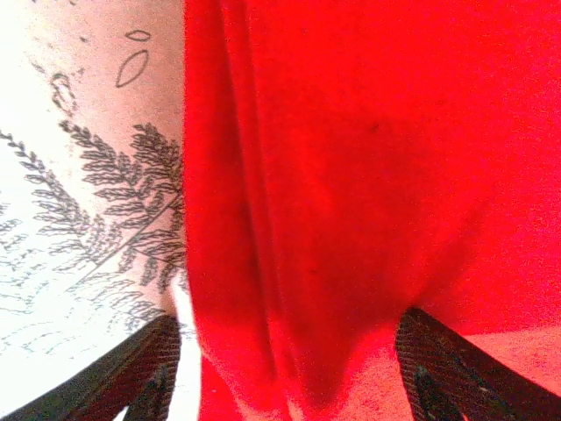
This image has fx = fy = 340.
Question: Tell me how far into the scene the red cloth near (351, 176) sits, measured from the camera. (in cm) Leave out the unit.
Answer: 7.5

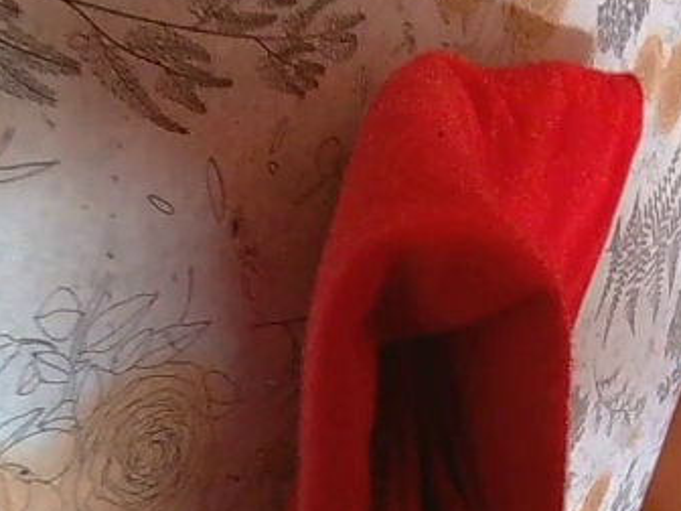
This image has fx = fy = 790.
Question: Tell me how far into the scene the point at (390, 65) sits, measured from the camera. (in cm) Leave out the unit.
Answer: 19.1

